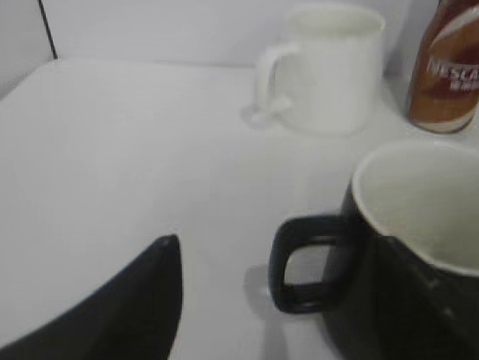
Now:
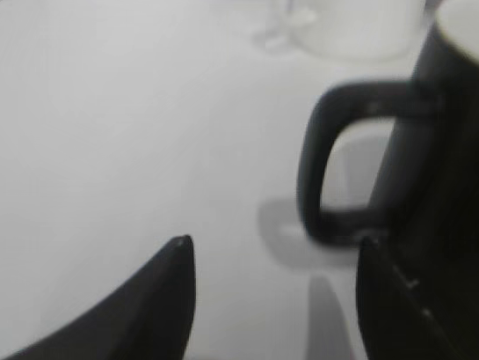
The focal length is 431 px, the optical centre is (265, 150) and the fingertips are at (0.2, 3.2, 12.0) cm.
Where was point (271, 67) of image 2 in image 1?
[256, 142]
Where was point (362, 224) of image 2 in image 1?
[313, 298]
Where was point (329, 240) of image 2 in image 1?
[289, 310]
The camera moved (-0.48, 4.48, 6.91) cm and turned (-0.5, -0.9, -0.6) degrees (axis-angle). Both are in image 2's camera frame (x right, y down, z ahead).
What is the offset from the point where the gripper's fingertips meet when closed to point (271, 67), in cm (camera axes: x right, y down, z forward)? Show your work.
Match in image 1: (256, 142)
Lens distortion: small
Without the rotation = (256, 142) rotated by (0.5, 0.9, 0.6) degrees = (263, 138)
Disparity in y = 138 - 67 = 71 px
Pixels from centre = 138 - 150 = -12 px
Depth = (focal length × move down - pixels from centre × move ahead) / disparity = (431 × 4.48 - (-12) × 6.91) / 71 = (1930.88 - (-82.92)) / 71 = 2013.8 / 71 = 28.4 cm
Right of the camera = (x - centre x) × depth / focal length = (271 - 265) × 28.4 / 431 = 0.4 cm
Down from the camera = (y - centre y) × depth / focal length = (67 - 150) × 28.4 / 431 = -5.5 cm
Offset = (right, down, depth) - fingertips = (0.4, -5.5, 28.4) - (0.2, 3.2, 12.0) = (0.2, -8.7, 16.4) cm
Would closing now pinch that exact spot? no
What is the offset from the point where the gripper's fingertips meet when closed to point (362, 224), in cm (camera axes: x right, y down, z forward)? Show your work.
Match in image 1: (313, 298)
Lens distortion: small
Without the rotation = (313, 298) rotated by (0.5, 0.9, 0.6) degrees = (318, 295)
Disparity in y = 295 - 224 = 71 px
Pixels from centre = 295 - 150 = 145 px
Depth = (focal length × move down - pixels from centre × move ahead) / disparity = (431 × 4.48 - 145 × 6.91) / 71 = (1930.88 - 1001.95) / 71 = 928.93 / 71 = 13.1 cm
Right of the camera = (x - centre x) × depth / focal length = (362 - 265) × 13.1 / 431 = 2.9 cm
Down from the camera = (y - centre y) × depth / focal length = (224 - 150) × 13.1 / 431 = 2.2 cm
Offset = (right, down, depth) - fingertips = (2.9, 2.2, 13.1) - (0.2, 3.2, 12.0) = (2.7, -1.0, 1.1) cm
Would closing now pinch that exact spot? maybe
